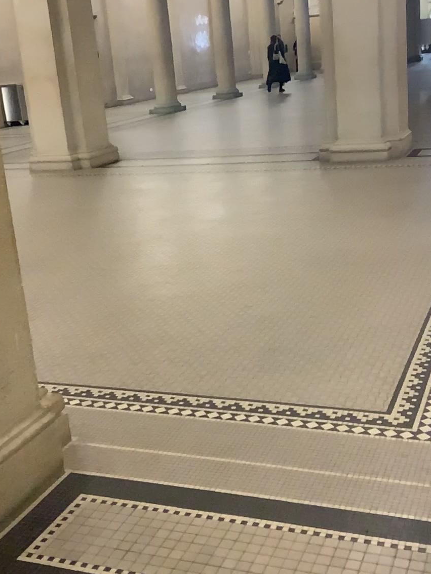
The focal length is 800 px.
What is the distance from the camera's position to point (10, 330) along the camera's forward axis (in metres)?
2.82

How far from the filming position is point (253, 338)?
4.19m

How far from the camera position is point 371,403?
11.1 ft

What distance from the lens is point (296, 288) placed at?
15.8ft

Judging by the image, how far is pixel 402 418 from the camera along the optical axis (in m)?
3.22

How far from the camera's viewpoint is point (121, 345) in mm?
4248

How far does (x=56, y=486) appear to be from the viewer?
2.95 metres

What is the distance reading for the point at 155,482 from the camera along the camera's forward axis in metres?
2.93

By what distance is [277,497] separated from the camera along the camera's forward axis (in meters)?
2.75
